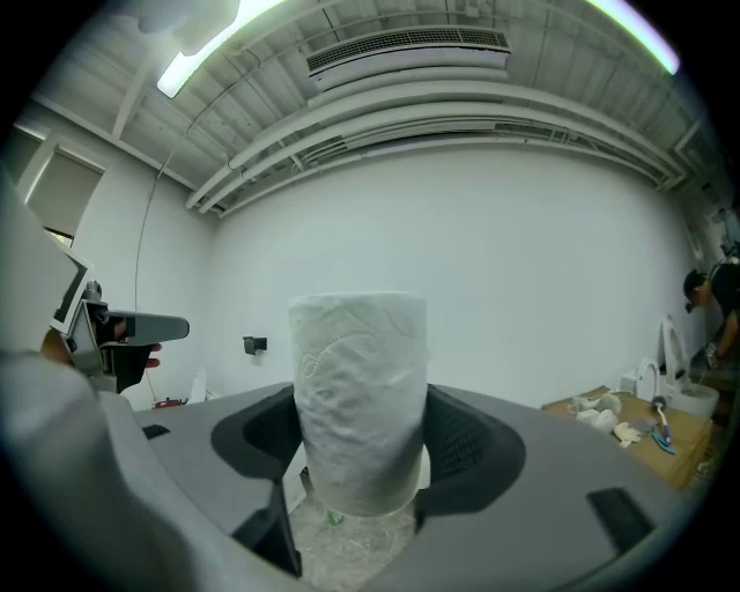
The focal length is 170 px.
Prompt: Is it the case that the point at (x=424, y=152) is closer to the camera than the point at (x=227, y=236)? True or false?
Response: True.

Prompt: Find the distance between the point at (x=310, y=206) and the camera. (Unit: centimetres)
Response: 131.0 cm.

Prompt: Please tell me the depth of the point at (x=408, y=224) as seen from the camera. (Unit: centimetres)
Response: 105.6 cm.

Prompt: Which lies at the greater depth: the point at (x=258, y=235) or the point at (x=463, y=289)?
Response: The point at (x=258, y=235).

